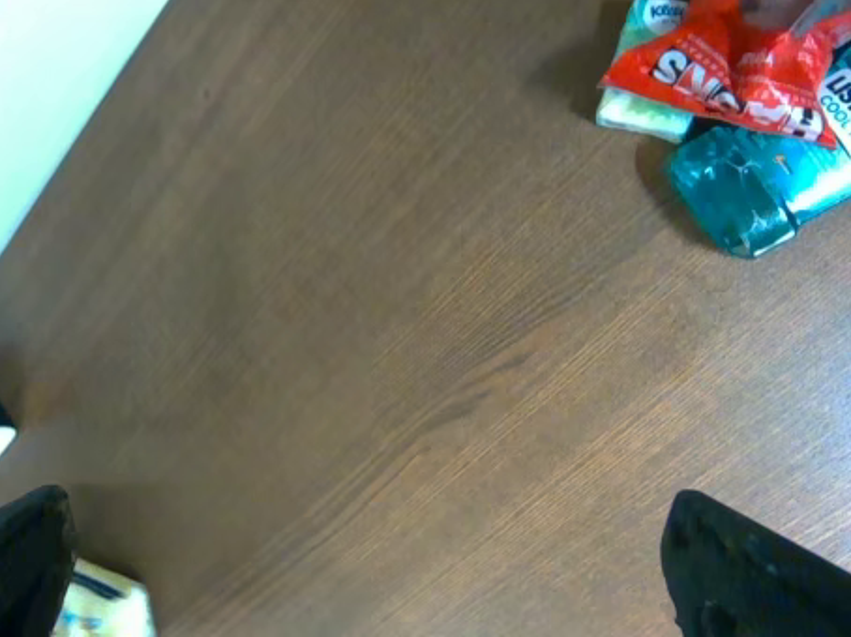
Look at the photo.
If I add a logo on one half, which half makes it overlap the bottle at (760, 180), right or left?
right
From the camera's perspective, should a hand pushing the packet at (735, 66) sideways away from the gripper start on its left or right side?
left
